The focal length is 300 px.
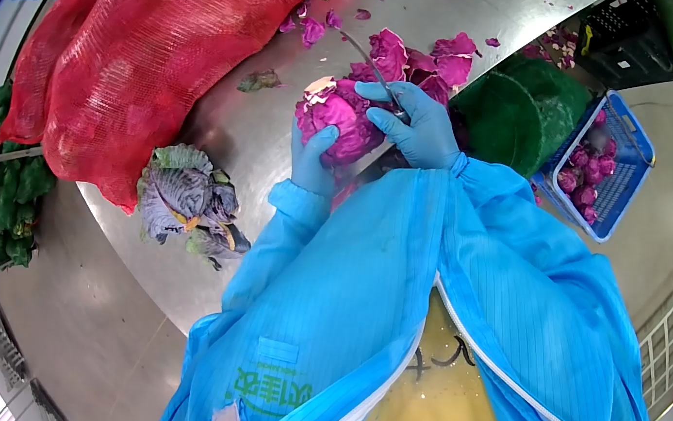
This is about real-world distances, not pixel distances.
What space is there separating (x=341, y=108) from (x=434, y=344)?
0.911 ft

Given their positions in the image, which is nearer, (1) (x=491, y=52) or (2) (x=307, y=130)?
(2) (x=307, y=130)

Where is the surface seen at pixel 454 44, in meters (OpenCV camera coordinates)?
(0.210, -0.333, 0.486)

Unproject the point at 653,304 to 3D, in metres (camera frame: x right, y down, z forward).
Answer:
(2.154, 0.540, 1.091)

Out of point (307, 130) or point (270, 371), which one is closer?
point (270, 371)

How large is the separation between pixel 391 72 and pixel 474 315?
464 millimetres

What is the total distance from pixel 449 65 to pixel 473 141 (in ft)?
2.130

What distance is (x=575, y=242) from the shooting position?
0.283 m

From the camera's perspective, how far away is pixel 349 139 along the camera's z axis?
0.364 metres

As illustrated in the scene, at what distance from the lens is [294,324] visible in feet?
0.629

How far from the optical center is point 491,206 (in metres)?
0.312

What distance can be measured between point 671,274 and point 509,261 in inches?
95.13

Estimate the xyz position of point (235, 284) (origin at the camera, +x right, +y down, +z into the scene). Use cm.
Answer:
(-14.2, 9.7, 39.2)

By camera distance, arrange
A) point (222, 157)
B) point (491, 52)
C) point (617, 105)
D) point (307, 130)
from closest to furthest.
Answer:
point (307, 130)
point (491, 52)
point (222, 157)
point (617, 105)

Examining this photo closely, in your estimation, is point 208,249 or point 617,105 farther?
point 617,105

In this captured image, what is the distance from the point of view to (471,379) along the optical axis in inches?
5.86

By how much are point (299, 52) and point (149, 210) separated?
43.1cm

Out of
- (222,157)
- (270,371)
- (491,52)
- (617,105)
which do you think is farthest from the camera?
(617,105)

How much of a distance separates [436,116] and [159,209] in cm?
50.6

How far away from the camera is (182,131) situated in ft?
2.158

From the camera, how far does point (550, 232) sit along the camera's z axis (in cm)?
29.0

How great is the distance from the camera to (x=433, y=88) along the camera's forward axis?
506 mm

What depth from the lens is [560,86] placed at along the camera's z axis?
892mm
